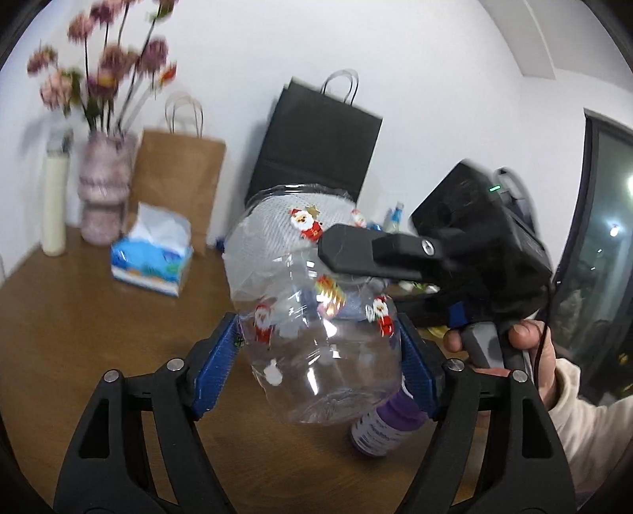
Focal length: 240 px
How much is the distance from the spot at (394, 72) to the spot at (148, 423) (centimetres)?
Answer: Approximately 98.3 cm.
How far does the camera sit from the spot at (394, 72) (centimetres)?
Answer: Maybe 61.4 cm.
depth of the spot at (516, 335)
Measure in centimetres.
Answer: About 10.7 cm from the camera.
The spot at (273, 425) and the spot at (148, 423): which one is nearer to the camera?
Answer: Closer: the spot at (148, 423)
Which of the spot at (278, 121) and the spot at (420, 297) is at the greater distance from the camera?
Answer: My answer is the spot at (278, 121).
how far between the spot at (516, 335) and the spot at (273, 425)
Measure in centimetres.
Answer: Straight line: 23.8 cm.
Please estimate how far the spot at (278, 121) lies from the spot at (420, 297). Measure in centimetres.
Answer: Straight line: 45.1 cm.
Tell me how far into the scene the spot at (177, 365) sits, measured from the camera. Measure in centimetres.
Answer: Roughly 6.9 cm.
